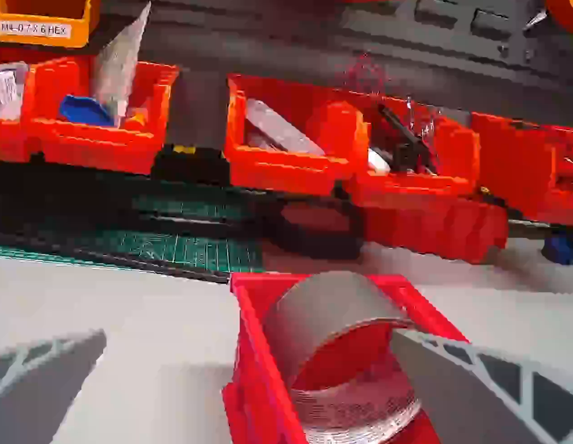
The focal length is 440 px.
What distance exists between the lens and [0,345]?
0.805ft

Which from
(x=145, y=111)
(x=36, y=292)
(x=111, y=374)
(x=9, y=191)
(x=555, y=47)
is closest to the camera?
(x=111, y=374)

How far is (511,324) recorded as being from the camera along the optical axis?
39.1 centimetres

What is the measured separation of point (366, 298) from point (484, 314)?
0.797 ft

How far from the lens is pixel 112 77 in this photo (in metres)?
0.36

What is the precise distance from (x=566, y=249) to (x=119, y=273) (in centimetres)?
54.1

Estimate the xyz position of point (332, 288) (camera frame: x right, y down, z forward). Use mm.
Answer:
(24, 33, 218)

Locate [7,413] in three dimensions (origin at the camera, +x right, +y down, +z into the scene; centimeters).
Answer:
(-5.0, 3.5, 7.1)

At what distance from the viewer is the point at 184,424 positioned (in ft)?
0.74

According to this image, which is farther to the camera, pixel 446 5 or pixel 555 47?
pixel 555 47

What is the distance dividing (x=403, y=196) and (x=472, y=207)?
0.14 m

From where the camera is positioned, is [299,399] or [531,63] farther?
[531,63]

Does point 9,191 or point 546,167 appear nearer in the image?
point 546,167

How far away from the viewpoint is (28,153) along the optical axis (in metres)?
0.32

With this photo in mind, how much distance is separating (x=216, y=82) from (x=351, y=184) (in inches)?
7.42

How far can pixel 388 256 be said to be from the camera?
0.48m

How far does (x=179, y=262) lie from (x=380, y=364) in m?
0.20

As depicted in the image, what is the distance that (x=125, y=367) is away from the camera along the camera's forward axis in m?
0.26

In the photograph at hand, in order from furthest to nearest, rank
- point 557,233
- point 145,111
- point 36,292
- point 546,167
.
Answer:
point 557,233, point 546,167, point 145,111, point 36,292

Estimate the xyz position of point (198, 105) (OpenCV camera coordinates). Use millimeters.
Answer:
(-92, -125, 459)

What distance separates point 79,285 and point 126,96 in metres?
0.15

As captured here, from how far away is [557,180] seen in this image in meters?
0.40

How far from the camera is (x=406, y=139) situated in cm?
37.9
